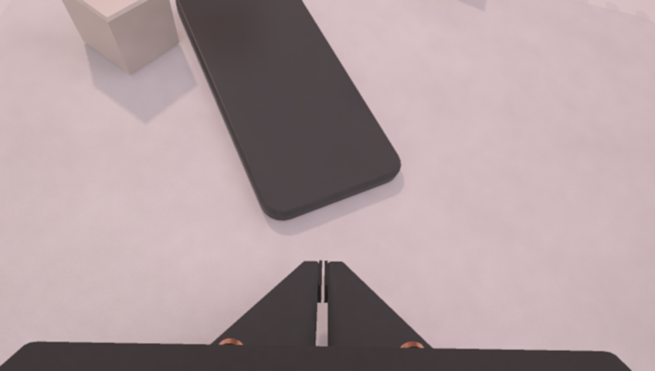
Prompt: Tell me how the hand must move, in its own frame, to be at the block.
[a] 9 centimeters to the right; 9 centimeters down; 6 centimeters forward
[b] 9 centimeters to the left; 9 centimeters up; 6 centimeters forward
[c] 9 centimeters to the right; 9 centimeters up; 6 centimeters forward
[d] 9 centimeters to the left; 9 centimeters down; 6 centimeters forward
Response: b

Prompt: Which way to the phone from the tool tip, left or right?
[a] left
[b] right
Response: a

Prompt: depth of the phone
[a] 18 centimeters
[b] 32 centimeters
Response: a

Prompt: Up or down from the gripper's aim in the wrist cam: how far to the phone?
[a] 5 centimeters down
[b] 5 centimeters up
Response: b

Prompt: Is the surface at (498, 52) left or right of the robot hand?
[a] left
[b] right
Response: b

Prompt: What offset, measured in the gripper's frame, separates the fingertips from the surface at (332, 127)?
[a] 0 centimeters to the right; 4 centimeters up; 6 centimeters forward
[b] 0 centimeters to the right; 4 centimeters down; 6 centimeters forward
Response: a

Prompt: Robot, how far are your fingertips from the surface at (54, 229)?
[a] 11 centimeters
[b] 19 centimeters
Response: a

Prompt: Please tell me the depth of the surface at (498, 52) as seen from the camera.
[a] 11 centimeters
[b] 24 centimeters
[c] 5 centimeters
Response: b

